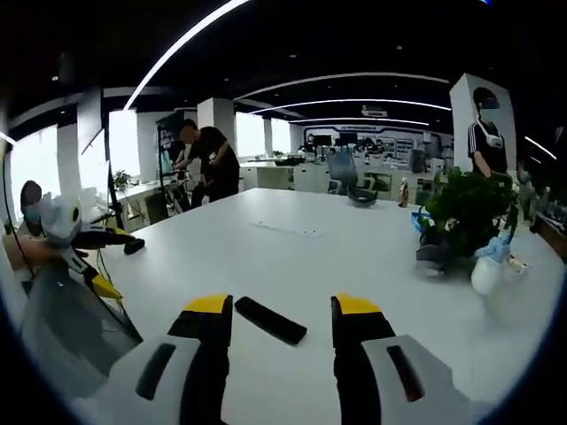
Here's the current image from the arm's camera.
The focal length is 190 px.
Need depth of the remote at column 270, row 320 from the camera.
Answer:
Roughly 0.30 meters.
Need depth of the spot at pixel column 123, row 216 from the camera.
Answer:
Roughly 1.76 meters.
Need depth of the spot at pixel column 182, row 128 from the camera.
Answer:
Roughly 1.74 meters.
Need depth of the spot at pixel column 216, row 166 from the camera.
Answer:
Roughly 2.06 meters.
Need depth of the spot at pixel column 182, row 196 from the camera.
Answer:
Roughly 2.41 meters.
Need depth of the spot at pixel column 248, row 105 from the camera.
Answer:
Roughly 5.42 meters.
